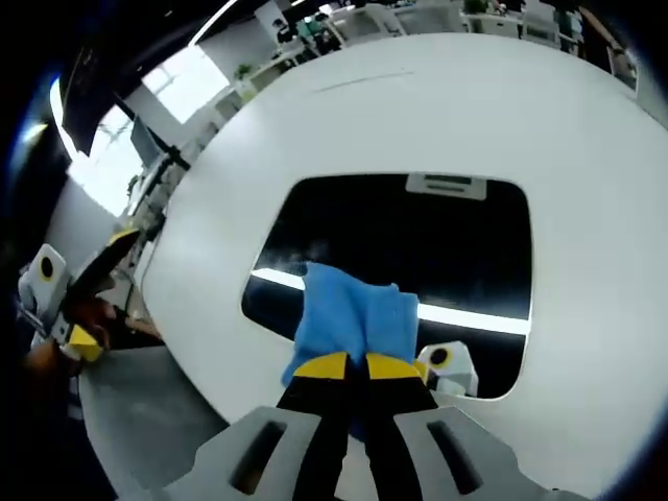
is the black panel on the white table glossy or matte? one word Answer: glossy
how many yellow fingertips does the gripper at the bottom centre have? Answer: two fingertips
How far are the worktop near column 313, row 137 and the cleaning cloth near column 351, row 319 from each other? Answer: 269 millimeters
Which of these is closer to the viewer: the cleaning cloth near column 351, row 319 or the worktop near column 313, row 137? Answer: the cleaning cloth
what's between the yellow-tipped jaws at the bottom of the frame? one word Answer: cloth
distance from camera to the surface at column 356, row 76? Answer: 373 millimeters
